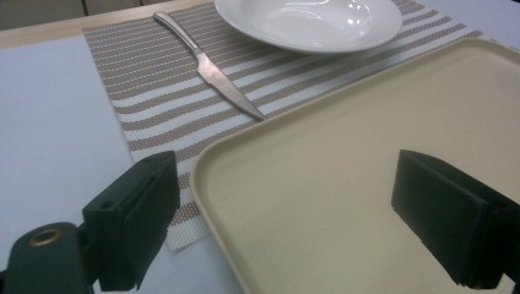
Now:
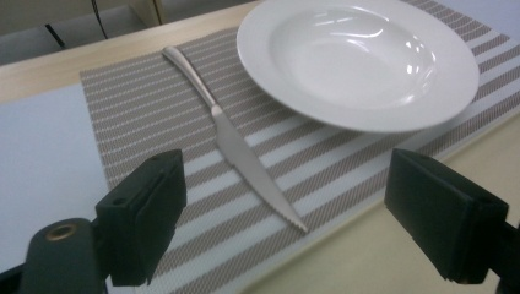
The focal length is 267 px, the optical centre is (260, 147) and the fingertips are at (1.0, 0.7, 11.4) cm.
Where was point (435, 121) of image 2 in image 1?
[374, 44]
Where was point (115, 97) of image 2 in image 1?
[114, 44]
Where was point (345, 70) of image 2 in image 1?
[300, 27]
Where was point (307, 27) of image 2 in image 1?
out of view
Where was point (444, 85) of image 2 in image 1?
[375, 26]
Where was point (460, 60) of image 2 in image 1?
[388, 10]
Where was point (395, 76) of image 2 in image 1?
[340, 29]
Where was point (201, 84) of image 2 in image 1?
[187, 36]
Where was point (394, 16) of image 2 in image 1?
out of view
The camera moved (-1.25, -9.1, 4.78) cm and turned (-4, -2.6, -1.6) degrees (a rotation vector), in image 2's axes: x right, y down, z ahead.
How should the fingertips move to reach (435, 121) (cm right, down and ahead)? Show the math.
Same point in image 1: (374, 44)
Lens distortion: small
With the camera's turn undone = (374, 44) rotated by (4, 2.6, 1.6) degrees = (396, 23)
Shift in y = 23 - 121 = -98 px
Pixels from centre = 23 - 147 = -124 px
Depth = (focal length * move down - pixels from centre * move ahead) / shift = (267 * (-9.1) - (-124) * 4.78) / (-98) = (-2429.7 - (-592.72)) / (-98) = -1836.98 / (-98) = 18.7 cm
Right of the camera: about 12.4 cm
Down from the camera: about -1.8 cm
Offset = (right, down, depth) - fingertips = (12.4, -1.8, 18.7) - (1.0, 0.7, 11.4) = (11.4, -2.5, 7.3) cm
Between the fingers? no
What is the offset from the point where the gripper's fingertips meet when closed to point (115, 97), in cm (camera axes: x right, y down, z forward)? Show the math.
Same point in image 1: (114, 44)
Lens distortion: small
With the camera's turn undone = (114, 44) rotated by (4, 2.6, 1.6) degrees = (128, 21)
Shift in y = 21 - 97 = -76 px
Pixels from centre = 21 - 147 = -126 px
Depth = (focal length * move down - pixels from centre * move ahead) / shift = (267 * (-9.1) - (-126) * 4.78) / (-76) = (-2429.7 - (-602.28)) / (-76) = -1827.42 / (-76) = 24.0 cm
Right of the camera = (x - centre x) * depth / focal length = (115 - 260) * 24.0 / 267 = -13.0 cm
Down from the camera = (y - centre y) * depth / focal length = (97 - 147) * 24.0 / 267 = -4.5 cm
Offset = (right, down, depth) - fingertips = (-13.0, -4.5, 24.0) - (1.0, 0.7, 11.4) = (-14.0, -5.2, 12.6) cm
Between the fingers? no
